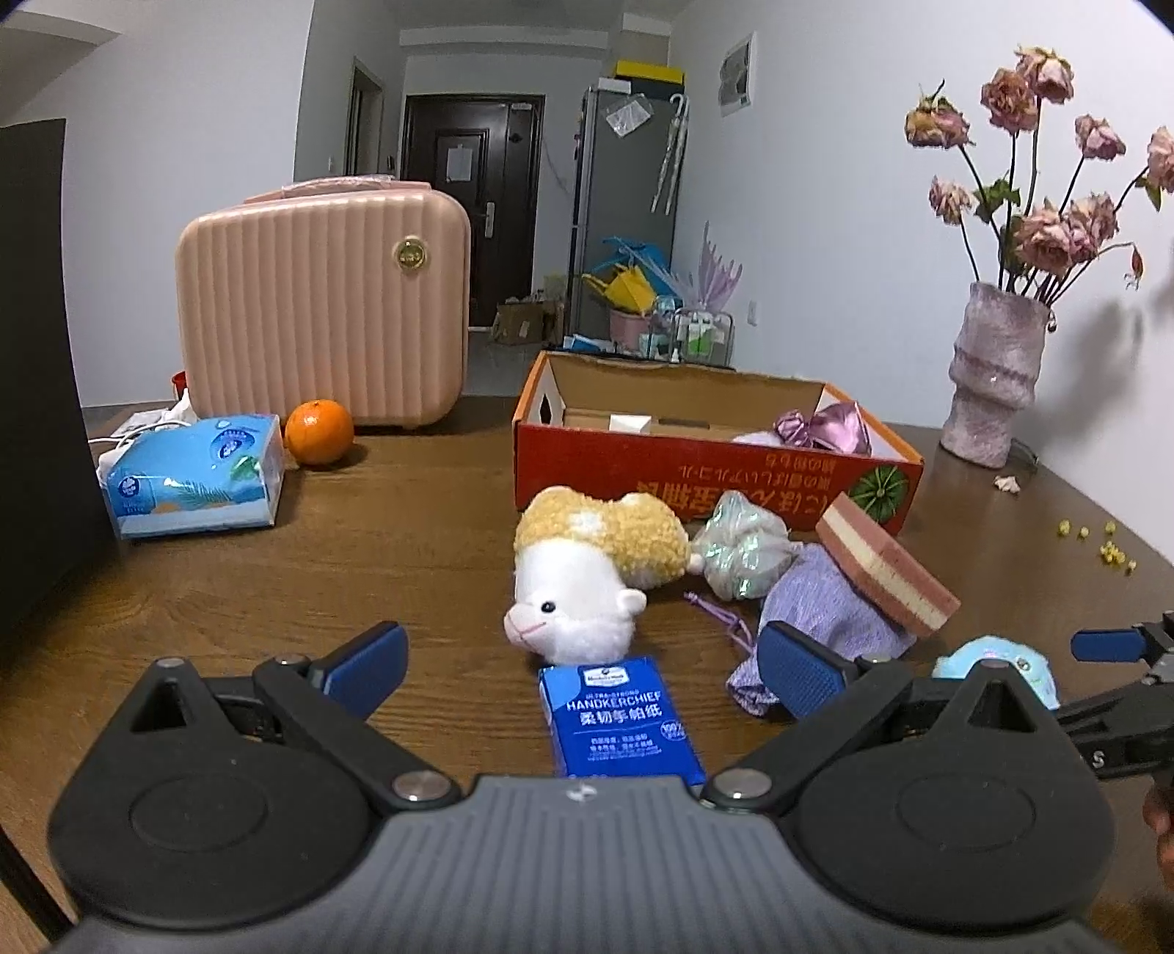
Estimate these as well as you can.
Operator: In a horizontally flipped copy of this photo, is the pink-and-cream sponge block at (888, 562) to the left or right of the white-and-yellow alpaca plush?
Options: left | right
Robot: left
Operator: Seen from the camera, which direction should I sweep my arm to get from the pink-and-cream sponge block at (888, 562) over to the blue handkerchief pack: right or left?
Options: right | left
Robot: left
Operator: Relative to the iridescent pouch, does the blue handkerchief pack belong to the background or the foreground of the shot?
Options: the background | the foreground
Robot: the foreground
